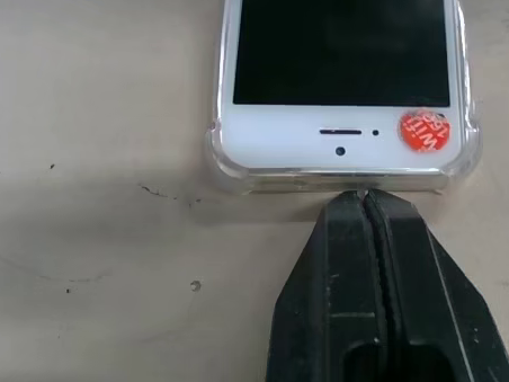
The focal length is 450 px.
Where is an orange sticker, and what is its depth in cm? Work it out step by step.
Position in the image: (425, 131)
Edge pixels: (400, 131), (449, 131)
Apparent size = 449 - 400 = 49 px
Real size ≈ 1.1 cm
Distance from the camera = focal length * real size / apparent size = 450 * 1.1 / 49 = 10.1 cm
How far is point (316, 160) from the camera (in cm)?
9.9
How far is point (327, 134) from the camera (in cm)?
10.1
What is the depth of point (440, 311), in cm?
6.1
